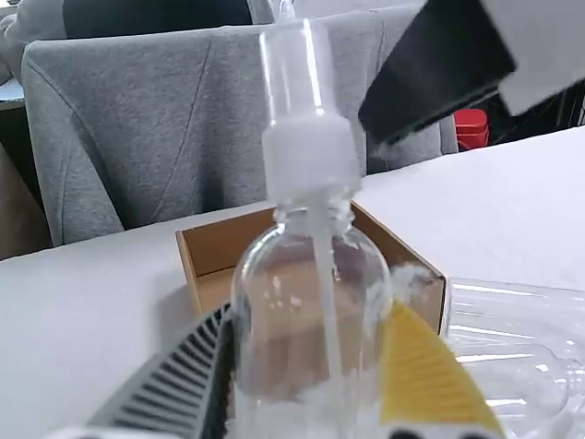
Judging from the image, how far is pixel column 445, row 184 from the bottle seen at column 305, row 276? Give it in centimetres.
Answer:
43.6 centimetres
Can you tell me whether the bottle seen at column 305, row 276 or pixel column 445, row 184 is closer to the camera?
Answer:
the bottle seen at column 305, row 276
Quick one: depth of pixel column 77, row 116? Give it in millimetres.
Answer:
432 millimetres
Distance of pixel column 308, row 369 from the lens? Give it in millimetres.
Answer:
106 millimetres
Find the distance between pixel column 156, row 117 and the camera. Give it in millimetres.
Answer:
439 millimetres
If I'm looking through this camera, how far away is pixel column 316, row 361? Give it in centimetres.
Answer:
10.6 centimetres
